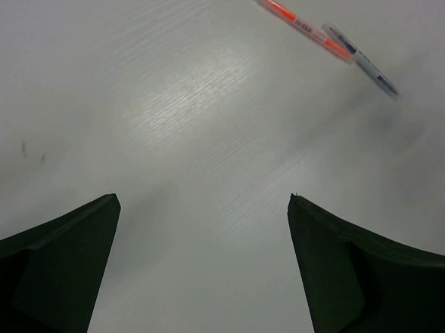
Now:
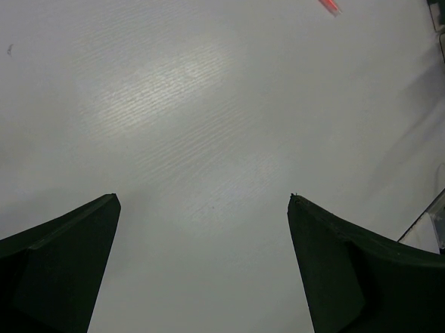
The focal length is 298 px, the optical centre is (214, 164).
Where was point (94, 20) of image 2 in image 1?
[112, 117]
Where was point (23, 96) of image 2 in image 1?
[57, 197]
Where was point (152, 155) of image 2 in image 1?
[175, 229]
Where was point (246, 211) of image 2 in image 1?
[271, 266]
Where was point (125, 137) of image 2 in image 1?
[149, 218]
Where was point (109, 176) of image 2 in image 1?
[138, 254]
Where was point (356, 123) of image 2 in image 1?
[382, 161]
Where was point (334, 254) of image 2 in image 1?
on the gripper
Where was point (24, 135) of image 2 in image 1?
hidden
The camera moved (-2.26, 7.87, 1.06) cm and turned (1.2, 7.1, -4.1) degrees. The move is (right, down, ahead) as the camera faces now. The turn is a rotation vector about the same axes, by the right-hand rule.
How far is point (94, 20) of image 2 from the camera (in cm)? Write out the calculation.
In image 1: (112, 117)
Lens distortion: small
Without the rotation = (112, 117) rotated by (-1.2, -7.1, 4.1) degrees = (73, 112)
Disparity in y = 112 - 20 = 92 px
Pixels from centre = 112 - 164 = -52 px
Depth = (focal length * move down - pixels from centre * move ahead) / disparity = (298 * 7.87 - (-52) * 1.06) / 92 = (2345.26 - (-55.12)) / 92 = 2400.38 / 92 = 26.1 cm
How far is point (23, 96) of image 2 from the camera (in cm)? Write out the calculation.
In image 1: (57, 197)
Lens distortion: small
Without the rotation = (57, 197) rotated by (-1.2, -7.1, 4.1) degrees = (3, 193)
Disparity in y = 193 - 96 = 97 px
Pixels from centre = 193 - 164 = 29 px
Depth = (focal length * move down - pixels from centre * move ahead) / disparity = (298 * 7.87 - 29 * 1.06) / 97 = (2345.26 - 30.74) / 97 = 2314.52 / 97 = 23.9 cm
